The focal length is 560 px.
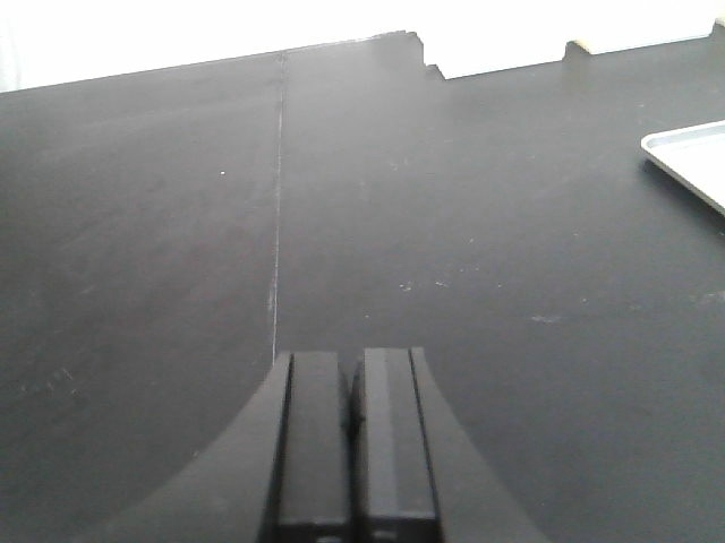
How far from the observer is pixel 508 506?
7.1 centimetres

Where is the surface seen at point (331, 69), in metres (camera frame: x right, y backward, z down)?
(-0.021, -0.673, -0.213)

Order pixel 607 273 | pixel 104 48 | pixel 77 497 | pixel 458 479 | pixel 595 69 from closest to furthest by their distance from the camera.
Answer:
pixel 458 479 < pixel 77 497 < pixel 607 273 < pixel 595 69 < pixel 104 48

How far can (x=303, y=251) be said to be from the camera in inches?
14.86

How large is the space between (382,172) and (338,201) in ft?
0.171

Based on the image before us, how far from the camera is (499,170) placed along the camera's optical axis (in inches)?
17.00

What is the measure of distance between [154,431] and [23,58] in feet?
2.207

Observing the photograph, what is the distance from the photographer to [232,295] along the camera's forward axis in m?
0.349

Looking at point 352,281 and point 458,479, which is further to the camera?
point 352,281

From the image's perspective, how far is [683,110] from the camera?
1.535ft

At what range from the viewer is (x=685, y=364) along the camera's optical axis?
0.264m

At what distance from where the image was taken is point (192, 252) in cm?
39.3

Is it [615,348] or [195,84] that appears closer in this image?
[615,348]

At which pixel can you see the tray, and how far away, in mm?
(691, 158), 401 mm

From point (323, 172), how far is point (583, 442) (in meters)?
0.296

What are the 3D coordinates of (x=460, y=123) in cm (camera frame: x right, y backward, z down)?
(10.1, -50.8, -11.1)

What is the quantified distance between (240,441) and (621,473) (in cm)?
20.0

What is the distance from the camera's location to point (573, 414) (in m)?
0.250
